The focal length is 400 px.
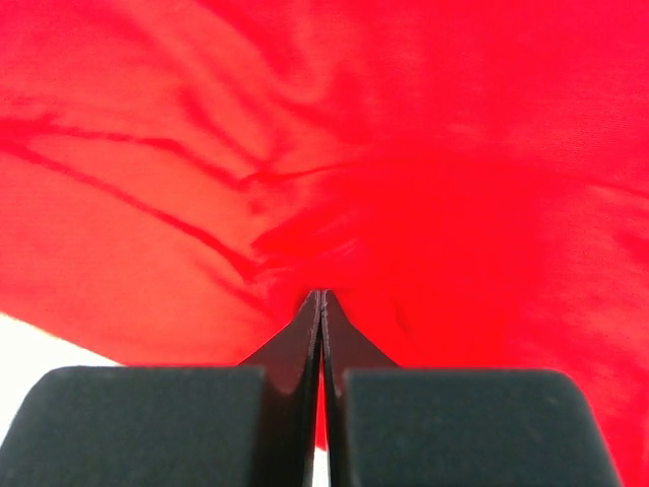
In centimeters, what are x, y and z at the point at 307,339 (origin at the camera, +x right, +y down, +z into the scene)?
(-0.4, 2.2, 9.7)

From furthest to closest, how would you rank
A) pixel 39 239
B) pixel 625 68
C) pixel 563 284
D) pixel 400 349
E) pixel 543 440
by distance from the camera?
pixel 39 239 > pixel 400 349 > pixel 563 284 > pixel 625 68 > pixel 543 440

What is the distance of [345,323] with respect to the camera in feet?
0.359

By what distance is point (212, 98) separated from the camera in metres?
0.181

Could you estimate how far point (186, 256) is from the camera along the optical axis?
0.214 m

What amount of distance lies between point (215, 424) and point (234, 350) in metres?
0.193

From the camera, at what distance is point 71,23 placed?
196mm

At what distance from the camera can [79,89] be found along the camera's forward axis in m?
0.206

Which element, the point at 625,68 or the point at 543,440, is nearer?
the point at 543,440

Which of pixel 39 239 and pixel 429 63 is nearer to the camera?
pixel 429 63

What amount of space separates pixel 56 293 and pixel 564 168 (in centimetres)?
28.5

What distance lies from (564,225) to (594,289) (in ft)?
0.092

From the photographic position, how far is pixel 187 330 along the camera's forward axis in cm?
22.4

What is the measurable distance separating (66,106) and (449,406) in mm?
249

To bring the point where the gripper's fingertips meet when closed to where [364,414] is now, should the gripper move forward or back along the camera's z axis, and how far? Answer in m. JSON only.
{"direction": "back", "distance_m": 0.117}

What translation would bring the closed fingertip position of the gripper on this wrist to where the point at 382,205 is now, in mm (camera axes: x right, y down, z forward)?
(26, -37, 22)

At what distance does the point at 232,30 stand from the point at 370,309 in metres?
0.138

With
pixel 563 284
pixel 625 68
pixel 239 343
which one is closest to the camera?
pixel 625 68

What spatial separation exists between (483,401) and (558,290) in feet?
0.489

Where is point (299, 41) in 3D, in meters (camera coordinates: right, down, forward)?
(-0.011, -0.086, 0.165)

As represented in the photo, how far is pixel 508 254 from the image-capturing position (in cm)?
16.0

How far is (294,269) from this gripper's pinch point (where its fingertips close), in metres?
0.040

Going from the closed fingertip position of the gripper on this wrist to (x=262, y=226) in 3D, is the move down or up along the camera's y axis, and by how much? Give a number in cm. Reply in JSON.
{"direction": "up", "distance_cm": 2.9}

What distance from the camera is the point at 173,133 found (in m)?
0.194

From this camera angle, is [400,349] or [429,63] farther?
[400,349]

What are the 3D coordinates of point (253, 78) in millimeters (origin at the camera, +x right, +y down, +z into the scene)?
(-31, -74, 172)

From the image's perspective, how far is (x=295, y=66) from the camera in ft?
0.548
